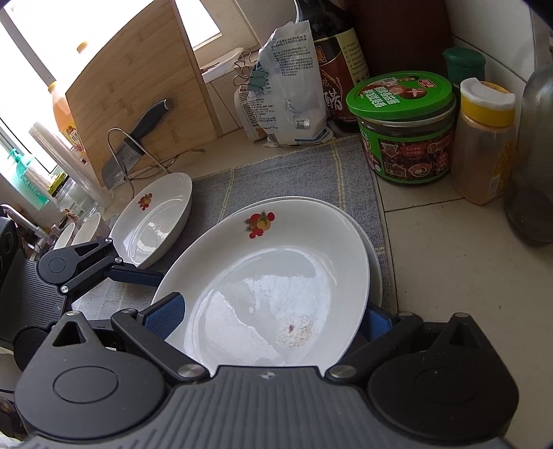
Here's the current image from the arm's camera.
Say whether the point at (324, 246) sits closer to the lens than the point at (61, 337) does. No
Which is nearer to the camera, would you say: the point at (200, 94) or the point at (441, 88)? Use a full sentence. Between the point at (200, 94) and the point at (441, 88), the one more in the foreground is the point at (441, 88).
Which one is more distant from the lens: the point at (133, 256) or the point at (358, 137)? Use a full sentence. Between the point at (133, 256) and the point at (358, 137), the object deeper in the scene is the point at (133, 256).
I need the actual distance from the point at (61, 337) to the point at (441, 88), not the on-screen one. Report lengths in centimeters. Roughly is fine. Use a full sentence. A straight line from the point at (61, 337) to the point at (441, 88) would be 28 cm long.
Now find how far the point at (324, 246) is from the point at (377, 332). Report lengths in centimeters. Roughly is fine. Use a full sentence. The 3D distance between the point at (377, 332) and the point at (324, 246) comes to 8 cm.
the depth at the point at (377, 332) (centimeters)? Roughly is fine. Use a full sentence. The camera is separated from the point at (377, 332) by 10 cm.
